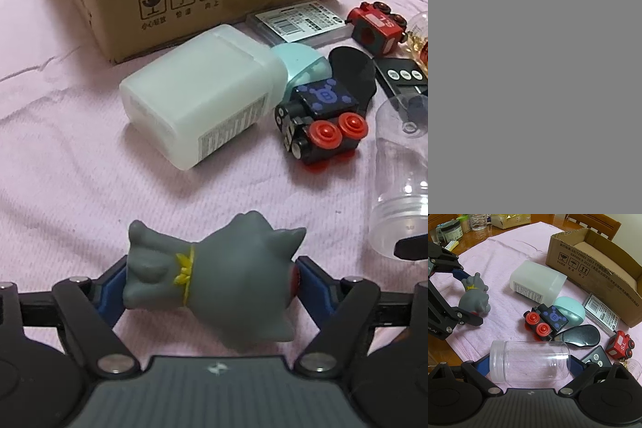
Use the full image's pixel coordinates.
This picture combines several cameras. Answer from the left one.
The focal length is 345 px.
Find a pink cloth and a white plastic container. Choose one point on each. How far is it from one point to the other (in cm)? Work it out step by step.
Pink cloth: at (4, 129), depth: about 20.7 cm
White plastic container: at (203, 97), depth: about 17.5 cm
Difference across the image: about 14.2 cm
Depth difference = 20.7 - 17.5 = 3.2 cm
Total distance = sqrt(difference across the image^2 + depth difference^2) = sqrt(14.2^2 + 3.2^2) = 14.6 cm
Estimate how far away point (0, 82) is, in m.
0.23
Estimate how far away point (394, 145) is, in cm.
17.2
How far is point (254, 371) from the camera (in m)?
0.06
